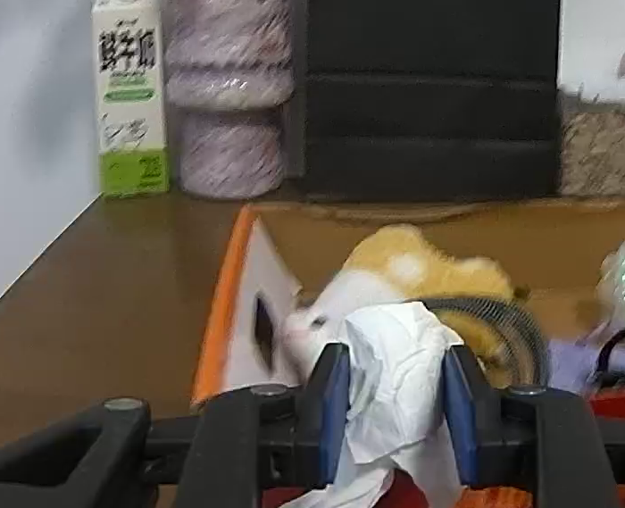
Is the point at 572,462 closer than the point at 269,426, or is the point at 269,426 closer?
the point at 572,462

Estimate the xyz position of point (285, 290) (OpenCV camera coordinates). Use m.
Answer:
(-0.017, 0.023, 0.419)

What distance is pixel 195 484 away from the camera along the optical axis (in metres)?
0.08

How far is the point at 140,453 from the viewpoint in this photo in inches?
3.71

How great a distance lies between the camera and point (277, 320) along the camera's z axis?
1.220ft

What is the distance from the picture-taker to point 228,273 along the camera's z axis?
329 mm

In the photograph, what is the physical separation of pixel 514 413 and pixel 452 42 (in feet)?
1.88

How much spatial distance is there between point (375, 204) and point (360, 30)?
174 mm

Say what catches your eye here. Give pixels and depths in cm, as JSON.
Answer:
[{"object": "crumpled white tissue", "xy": [396, 385], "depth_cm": 14.3}]

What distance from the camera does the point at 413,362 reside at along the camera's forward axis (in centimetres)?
14.6

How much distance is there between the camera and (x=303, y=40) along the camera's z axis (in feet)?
2.25

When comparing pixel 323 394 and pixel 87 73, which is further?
pixel 87 73

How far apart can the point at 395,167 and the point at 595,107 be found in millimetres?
218

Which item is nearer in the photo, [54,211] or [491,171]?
[491,171]

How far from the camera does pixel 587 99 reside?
2.069ft

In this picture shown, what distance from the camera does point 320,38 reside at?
0.62 metres

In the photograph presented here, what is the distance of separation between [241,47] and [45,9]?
0.30 meters

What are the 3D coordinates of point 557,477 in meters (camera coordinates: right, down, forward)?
(0.029, 0.028, 0.075)
